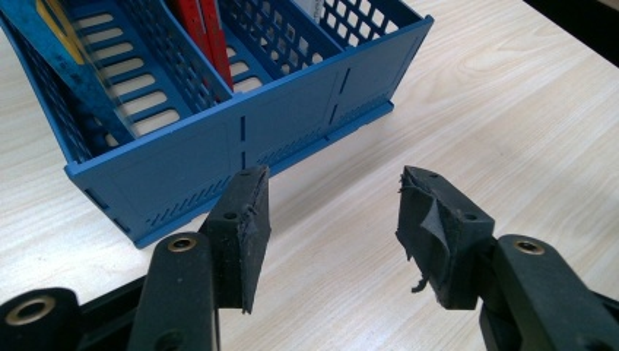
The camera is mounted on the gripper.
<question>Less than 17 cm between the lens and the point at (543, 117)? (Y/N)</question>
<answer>N</answer>
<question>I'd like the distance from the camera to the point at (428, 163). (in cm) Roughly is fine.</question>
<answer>around 29 cm</answer>
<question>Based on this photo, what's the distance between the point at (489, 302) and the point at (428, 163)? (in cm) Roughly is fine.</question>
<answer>around 23 cm</answer>
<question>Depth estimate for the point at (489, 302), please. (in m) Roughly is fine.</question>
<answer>around 0.07 m</answer>
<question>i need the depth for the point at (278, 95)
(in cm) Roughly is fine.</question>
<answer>around 18 cm</answer>
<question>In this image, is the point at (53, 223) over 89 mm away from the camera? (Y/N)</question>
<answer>Y</answer>
